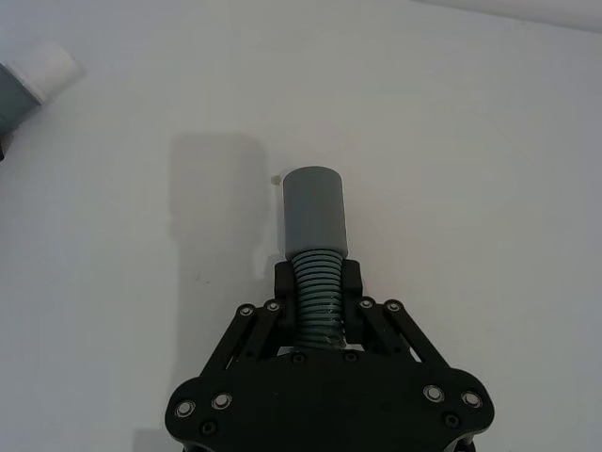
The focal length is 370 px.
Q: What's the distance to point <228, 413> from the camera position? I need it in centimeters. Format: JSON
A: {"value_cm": 9.7}
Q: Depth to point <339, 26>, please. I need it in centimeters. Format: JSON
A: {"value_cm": 23.4}
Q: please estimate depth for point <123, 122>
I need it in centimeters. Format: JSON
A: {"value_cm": 20.3}
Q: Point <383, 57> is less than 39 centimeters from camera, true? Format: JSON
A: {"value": true}
